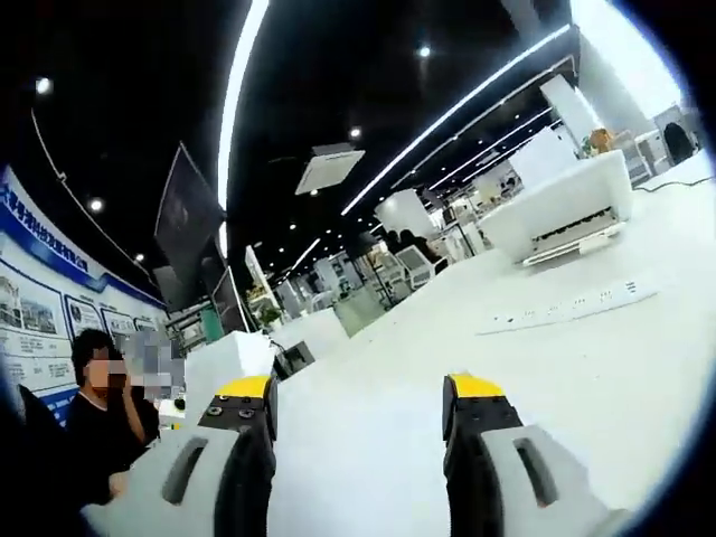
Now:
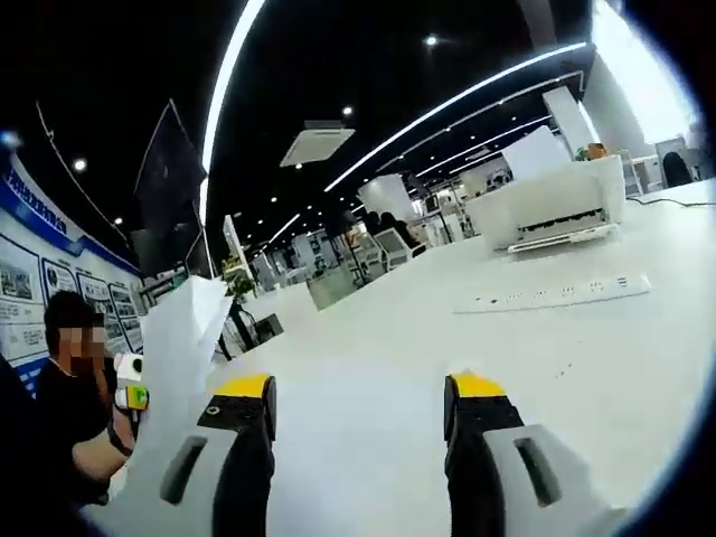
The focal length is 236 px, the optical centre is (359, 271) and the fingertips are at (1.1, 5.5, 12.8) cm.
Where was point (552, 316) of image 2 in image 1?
[564, 330]
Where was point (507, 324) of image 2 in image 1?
[524, 342]
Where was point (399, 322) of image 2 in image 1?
[426, 345]
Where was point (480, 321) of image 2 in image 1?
[499, 340]
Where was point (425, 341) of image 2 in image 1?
[450, 363]
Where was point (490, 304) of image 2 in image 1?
[508, 323]
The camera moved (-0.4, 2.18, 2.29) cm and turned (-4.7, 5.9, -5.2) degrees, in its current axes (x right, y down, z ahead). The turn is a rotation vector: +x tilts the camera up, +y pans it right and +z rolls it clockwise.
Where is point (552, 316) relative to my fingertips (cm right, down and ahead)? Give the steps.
Match in image 1: (564, 330)
Lens distortion: too large to triangulate
Depth by eye ≈ 19.1 cm
Right of the camera ≈ 21.2 cm
Down from the camera ≈ 4.9 cm
From the fingertips = (right, down, depth) − fingertips = (21.2, 4.9, 19.1) − (1.1, 5.5, 12.8) = (20.1, -0.6, 6.3) cm
Would closing now pinch that exact spot? no
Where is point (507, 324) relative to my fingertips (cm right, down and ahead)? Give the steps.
Match in image 1: (524, 342)
Lens distortion: too large to triangulate
Depth by eye ≈ 22.8 cm
Right of the camera ≈ 17.1 cm
Down from the camera ≈ 6.2 cm
From the fingertips = (right, down, depth) − fingertips = (17.1, 6.2, 22.8) − (1.1, 5.5, 12.8) = (16.0, 0.7, 10.0) cm
Would closing now pinch that exact spot? no
